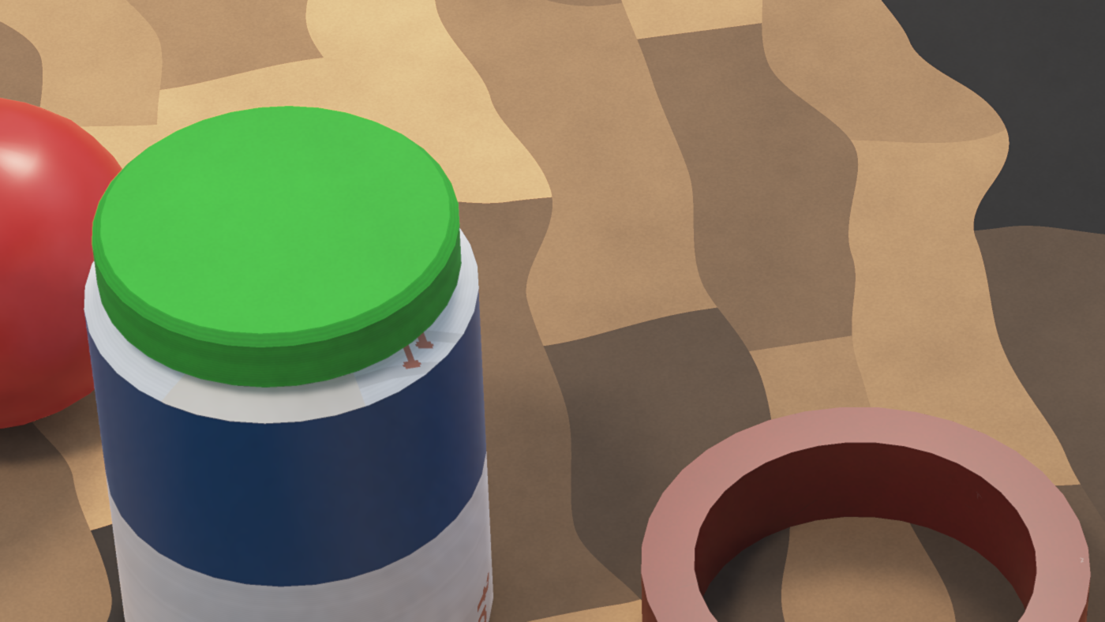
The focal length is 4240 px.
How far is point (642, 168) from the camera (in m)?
1.08
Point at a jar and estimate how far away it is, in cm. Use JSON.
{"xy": [290, 376], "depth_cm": 86.5}
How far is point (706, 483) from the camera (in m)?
0.96
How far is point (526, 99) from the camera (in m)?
1.10
